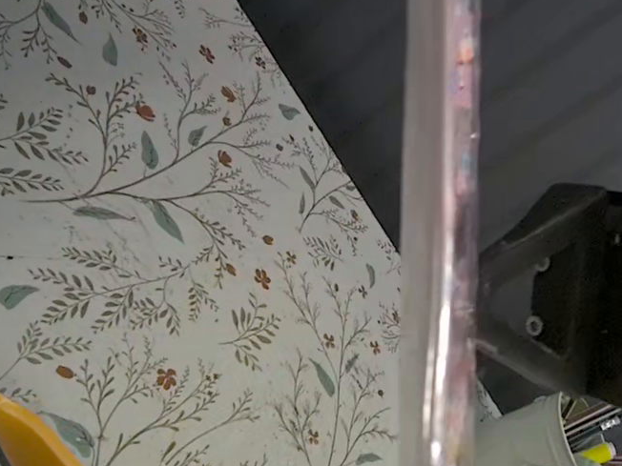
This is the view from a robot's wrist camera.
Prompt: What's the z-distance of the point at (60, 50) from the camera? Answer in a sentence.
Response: The camera is separated from the point at (60, 50) by 19.2 in.

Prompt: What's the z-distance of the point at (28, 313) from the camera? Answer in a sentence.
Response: The camera is separated from the point at (28, 313) by 15.1 in.

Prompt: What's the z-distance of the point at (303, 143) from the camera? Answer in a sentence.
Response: The camera is separated from the point at (303, 143) by 26.0 in.

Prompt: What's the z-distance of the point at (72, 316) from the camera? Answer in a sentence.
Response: The camera is separated from the point at (72, 316) by 15.8 in.

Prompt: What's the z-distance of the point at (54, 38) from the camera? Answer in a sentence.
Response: The camera is separated from the point at (54, 38) by 19.3 in.

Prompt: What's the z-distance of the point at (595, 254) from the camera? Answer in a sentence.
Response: The camera is separated from the point at (595, 254) by 7.3 in.

